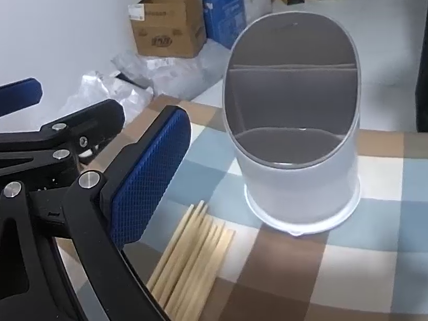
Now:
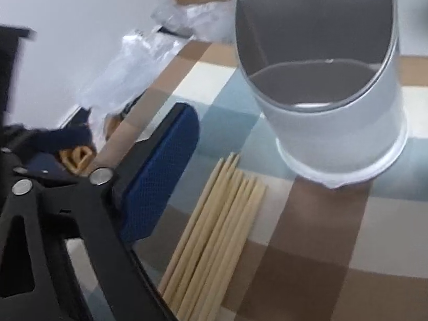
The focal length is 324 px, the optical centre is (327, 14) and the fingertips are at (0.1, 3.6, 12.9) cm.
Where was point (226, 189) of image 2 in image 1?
[197, 232]
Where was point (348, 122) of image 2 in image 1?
[312, 180]
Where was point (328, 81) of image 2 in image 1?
[299, 146]
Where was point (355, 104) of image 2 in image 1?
[321, 165]
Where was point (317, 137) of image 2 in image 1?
[285, 191]
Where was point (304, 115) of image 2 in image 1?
[277, 171]
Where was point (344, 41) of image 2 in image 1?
[313, 114]
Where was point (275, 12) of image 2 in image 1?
[256, 84]
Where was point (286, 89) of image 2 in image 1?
[262, 149]
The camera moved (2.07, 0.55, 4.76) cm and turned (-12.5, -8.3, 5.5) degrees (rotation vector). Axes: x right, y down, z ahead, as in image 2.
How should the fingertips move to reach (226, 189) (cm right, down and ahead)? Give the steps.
Same point in image 1: (197, 232)
Lens distortion: too large to triangulate
Depth ≈ 24.3 cm
Right of the camera ≈ -8.8 cm
Down from the camera ≈ 15.2 cm
From the fingertips = (right, down, depth) - fingertips = (-8.8, 15.2, 24.3) - (0.1, 3.6, 12.9) = (-8.9, 11.6, 11.4) cm
Between the fingers? no
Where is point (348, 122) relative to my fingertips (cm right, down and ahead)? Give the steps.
Same point in image 1: (312, 180)
Lens distortion: too large to triangulate
Depth ≈ 19.0 cm
Right of the camera ≈ 1.2 cm
Down from the camera ≈ 6.6 cm
From the fingertips = (right, down, depth) - fingertips = (1.2, 6.6, 19.0) - (0.1, 3.6, 12.9) = (1.1, 3.0, 6.1) cm
Between the fingers? no
